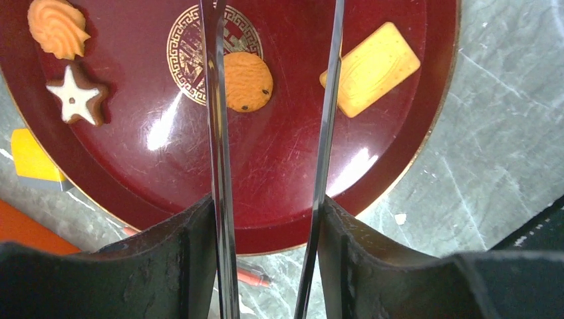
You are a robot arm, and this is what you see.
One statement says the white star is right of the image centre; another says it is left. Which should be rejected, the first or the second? the first
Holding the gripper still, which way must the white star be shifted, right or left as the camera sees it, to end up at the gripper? right
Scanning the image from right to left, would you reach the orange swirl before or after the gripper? after
